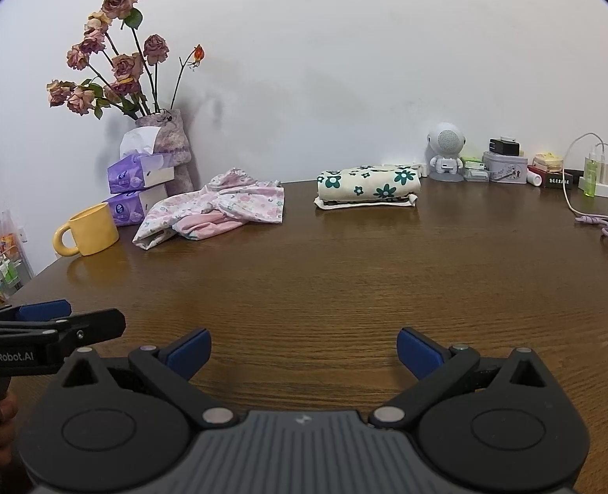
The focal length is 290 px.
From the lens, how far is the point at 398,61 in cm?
55.8

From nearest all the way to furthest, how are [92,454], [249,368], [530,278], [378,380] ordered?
[92,454], [378,380], [249,368], [530,278]

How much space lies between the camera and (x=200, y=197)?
0.51 metres

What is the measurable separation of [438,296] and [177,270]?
0.982 feet

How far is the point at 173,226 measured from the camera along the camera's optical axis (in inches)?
16.68

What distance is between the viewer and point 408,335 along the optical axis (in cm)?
12.4

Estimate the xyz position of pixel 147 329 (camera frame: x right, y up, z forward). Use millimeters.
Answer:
(-147, -76, 239)

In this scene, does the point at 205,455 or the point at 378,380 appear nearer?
the point at 205,455

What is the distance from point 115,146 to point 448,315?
3.289 feet

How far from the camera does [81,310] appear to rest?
0.28 meters

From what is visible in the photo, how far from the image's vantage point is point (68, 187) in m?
0.88

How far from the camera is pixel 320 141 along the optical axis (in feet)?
2.22

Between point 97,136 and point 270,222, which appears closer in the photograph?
point 270,222

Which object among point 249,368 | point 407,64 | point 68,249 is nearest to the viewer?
point 249,368

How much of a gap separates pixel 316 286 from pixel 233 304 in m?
0.08

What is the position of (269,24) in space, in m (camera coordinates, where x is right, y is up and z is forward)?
(-0.085, 0.550, 0.564)

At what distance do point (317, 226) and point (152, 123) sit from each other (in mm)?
499

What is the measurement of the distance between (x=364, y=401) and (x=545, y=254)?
287 millimetres

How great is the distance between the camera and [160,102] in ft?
2.26

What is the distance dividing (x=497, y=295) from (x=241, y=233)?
1.133ft

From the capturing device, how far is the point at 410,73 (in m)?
0.57

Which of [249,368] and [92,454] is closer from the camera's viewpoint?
[92,454]

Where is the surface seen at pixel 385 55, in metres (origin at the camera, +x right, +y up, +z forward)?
(0.187, 0.449, 0.558)
